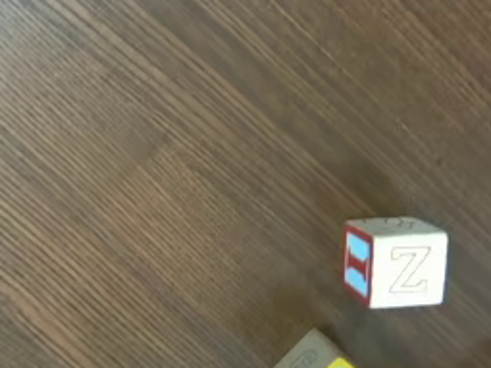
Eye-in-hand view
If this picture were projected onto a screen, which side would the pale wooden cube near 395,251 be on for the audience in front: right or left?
right
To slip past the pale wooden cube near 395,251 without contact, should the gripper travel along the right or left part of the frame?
left
